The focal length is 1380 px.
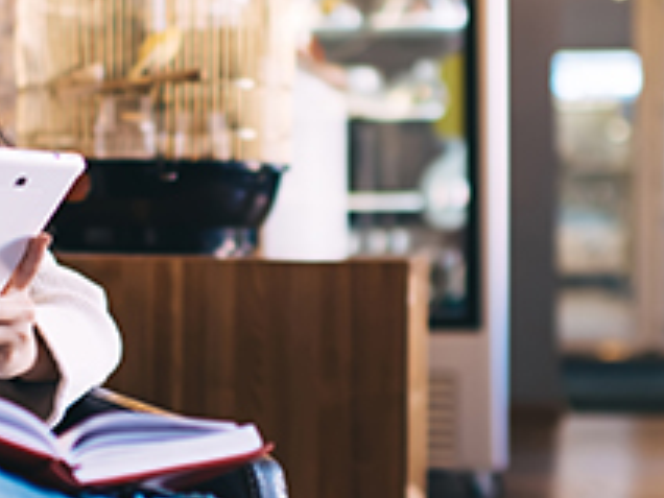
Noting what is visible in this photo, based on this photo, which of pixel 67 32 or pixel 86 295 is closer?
pixel 86 295

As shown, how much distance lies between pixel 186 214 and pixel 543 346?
3.60m

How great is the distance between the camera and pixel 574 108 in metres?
8.68

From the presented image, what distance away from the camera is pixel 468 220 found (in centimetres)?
400

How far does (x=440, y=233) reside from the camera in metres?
4.39

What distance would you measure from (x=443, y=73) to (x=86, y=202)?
2.43m

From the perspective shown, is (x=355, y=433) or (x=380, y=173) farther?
(x=380, y=173)

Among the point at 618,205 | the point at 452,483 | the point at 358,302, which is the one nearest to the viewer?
the point at 358,302

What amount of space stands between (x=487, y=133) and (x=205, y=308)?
6.75 ft

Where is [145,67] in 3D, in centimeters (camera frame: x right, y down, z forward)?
(-31, -31, 229)

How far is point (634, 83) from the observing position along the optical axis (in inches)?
335

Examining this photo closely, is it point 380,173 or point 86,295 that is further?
point 380,173

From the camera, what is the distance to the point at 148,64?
2294 millimetres

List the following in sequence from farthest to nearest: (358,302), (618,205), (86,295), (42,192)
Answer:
1. (618,205)
2. (358,302)
3. (86,295)
4. (42,192)

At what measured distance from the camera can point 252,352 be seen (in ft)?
6.60

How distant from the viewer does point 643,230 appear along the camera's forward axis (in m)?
8.45

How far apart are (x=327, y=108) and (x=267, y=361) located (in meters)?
1.03

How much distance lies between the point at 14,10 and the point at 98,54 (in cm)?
17

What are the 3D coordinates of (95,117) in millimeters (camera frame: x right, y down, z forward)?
(-389, -216, 2238)

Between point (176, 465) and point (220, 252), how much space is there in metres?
0.95

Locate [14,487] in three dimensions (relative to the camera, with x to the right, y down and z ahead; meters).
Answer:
(-0.25, 0.18, 1.06)

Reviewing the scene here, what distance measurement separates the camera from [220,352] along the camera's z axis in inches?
79.0

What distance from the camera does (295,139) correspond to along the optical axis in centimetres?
271
